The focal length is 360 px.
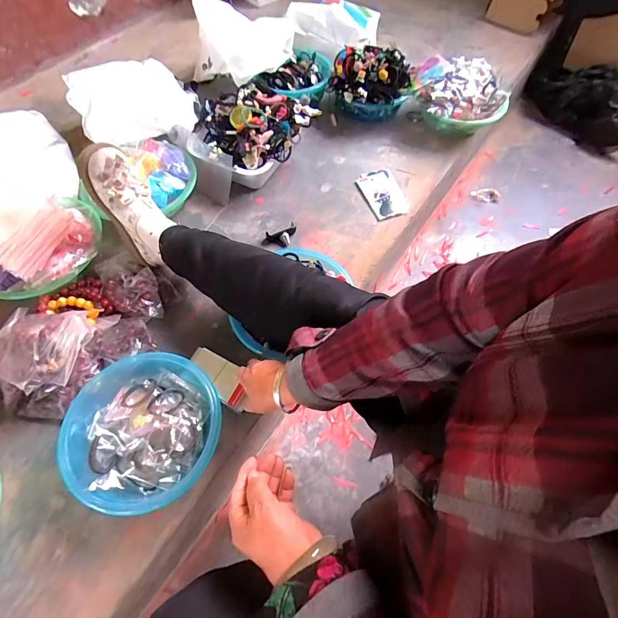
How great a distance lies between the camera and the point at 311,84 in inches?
38.67

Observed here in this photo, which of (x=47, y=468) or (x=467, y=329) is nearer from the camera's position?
(x=467, y=329)

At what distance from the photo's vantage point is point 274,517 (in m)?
0.324

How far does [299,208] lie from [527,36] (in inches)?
43.87

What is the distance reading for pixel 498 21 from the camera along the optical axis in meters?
1.259

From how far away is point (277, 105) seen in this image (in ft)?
2.729

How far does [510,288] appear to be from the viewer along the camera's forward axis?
0.844 feet

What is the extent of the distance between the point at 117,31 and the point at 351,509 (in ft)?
5.280

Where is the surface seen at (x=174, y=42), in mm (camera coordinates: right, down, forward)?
(-471, -931, 1246)

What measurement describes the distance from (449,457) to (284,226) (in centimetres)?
65.0

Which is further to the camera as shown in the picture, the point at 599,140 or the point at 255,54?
the point at 599,140

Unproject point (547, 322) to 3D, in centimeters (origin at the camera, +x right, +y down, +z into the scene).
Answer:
(14.3, 0.8, 21.3)

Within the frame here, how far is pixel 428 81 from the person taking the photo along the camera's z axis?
2.985 ft

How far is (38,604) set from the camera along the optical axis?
47.9cm

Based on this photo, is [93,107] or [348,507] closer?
[348,507]

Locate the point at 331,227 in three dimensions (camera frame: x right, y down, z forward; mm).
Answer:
(51, -186, 810)

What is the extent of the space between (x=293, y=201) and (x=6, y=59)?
0.946 meters

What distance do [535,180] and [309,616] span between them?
131.3 cm

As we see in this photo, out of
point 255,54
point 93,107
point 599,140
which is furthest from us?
point 599,140

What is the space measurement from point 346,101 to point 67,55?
92.3 cm

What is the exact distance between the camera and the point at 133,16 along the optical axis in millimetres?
1240

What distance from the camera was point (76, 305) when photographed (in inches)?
25.88

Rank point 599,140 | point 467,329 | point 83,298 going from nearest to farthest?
point 467,329, point 83,298, point 599,140
